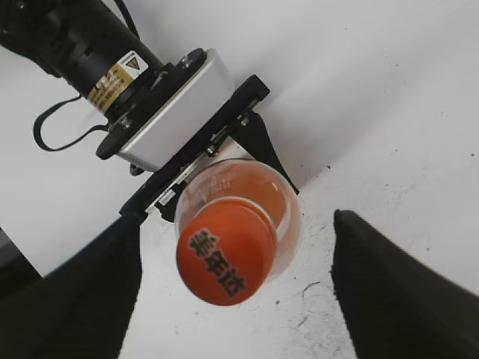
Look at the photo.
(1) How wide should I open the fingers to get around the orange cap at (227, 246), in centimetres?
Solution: 3.4 cm
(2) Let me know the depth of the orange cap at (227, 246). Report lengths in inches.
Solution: 4.5 in
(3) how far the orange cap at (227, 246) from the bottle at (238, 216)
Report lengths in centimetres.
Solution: 1.0 cm
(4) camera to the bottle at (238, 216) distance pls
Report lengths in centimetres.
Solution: 11.7 cm
